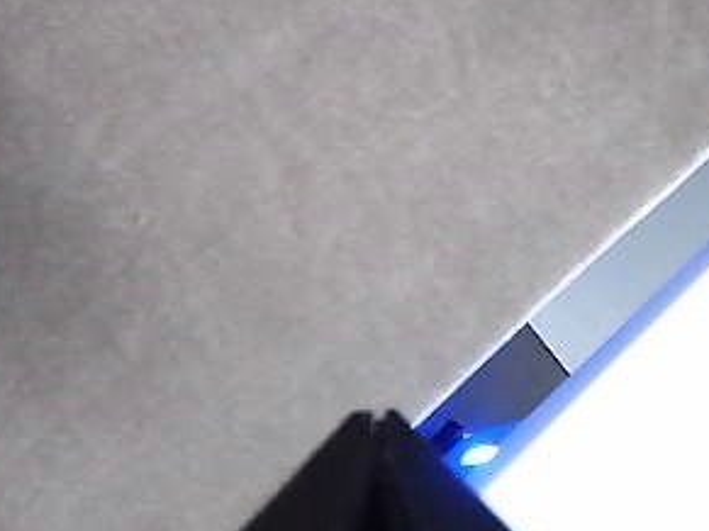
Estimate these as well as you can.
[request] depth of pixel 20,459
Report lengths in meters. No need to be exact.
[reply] 0.29
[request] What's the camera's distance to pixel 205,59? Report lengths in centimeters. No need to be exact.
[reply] 32
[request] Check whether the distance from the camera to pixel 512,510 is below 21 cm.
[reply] No.
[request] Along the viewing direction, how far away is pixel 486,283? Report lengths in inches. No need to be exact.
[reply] 13
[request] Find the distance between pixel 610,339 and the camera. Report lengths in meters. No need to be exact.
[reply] 0.35
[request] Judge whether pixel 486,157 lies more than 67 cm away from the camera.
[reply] No.
